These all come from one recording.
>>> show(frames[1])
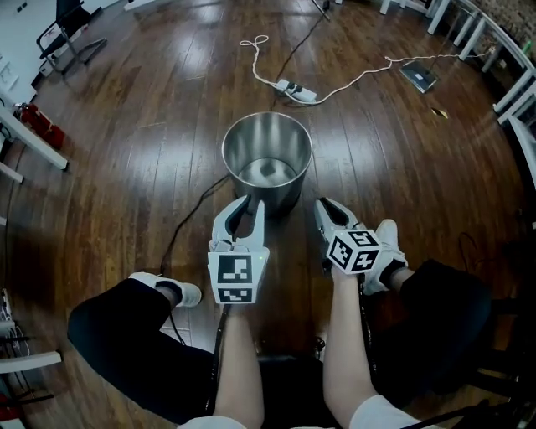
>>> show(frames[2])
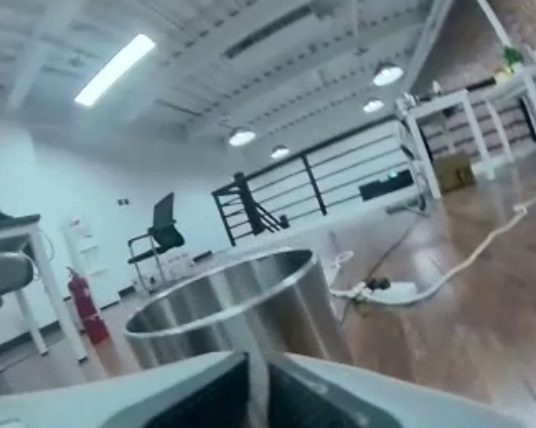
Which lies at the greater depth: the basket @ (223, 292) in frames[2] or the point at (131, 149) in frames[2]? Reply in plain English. Measured from the camera, the farther of the basket @ (223, 292) in frames[2] and the point at (131, 149) in frames[2] is the point at (131, 149) in frames[2].
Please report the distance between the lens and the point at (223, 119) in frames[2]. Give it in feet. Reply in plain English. Along the camera's viewing axis, the point at (223, 119) in frames[2] is 17.0 ft out.
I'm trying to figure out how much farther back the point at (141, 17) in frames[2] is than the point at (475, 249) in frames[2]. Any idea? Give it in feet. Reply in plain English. Subtracting the depth of the point at (475, 249) in frames[2] from that of the point at (141, 17) in frames[2] gives 5.1 ft.
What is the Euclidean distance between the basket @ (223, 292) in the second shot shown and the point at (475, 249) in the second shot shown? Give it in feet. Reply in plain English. The actual distance between the basket @ (223, 292) in the second shot shown and the point at (475, 249) in the second shot shown is close to 2.8 ft.
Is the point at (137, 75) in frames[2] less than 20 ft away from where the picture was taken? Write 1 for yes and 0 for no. 1
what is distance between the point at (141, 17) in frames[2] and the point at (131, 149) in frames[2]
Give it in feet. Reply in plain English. The real-world distance between the point at (141, 17) in frames[2] and the point at (131, 149) in frames[2] is approximately 7.4 ft.
